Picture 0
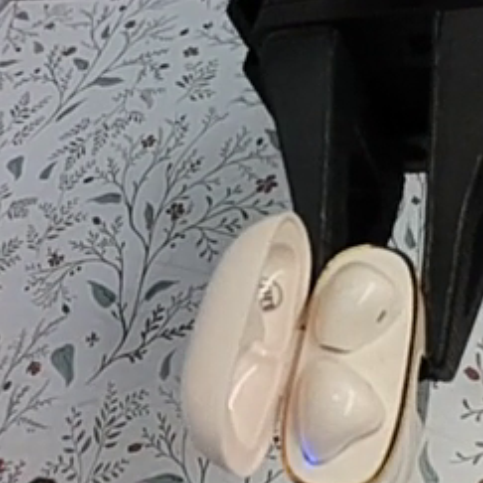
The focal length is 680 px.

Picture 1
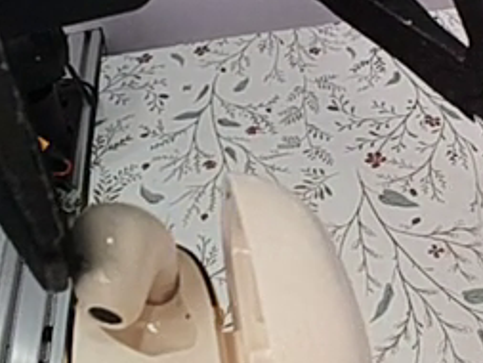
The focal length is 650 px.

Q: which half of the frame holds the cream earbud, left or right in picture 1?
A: Left.
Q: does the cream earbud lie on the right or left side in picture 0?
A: Right.
